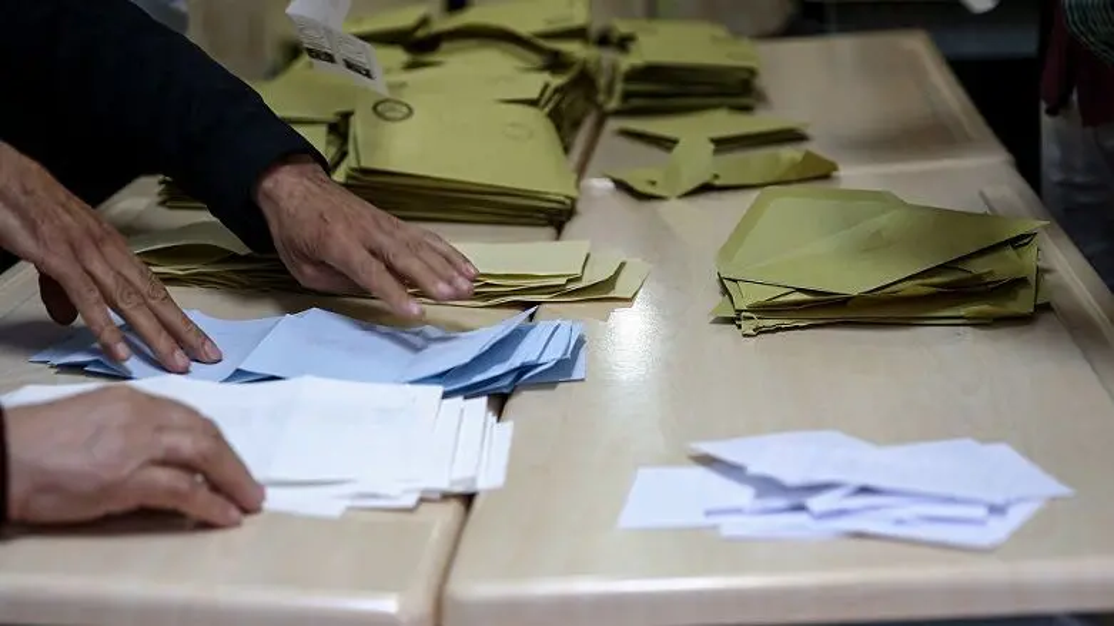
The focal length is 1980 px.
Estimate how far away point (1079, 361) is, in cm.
130.5
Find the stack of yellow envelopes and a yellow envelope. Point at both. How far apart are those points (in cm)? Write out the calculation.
Stack of yellow envelopes: pixel (494, 267), depth ~ 148.4 cm
Yellow envelope: pixel (852, 241), depth ~ 145.5 cm
Gap in the image plane ~ 26.5 cm
Depth gap = 148.4 - 145.5 = 2.9 cm
Total distance = sqrt(gap in the image plane**2 + depth gap**2) = sqrt(26.5**2 + 2.9**2) = 26.7 cm
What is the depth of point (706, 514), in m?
1.153
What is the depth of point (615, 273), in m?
1.467
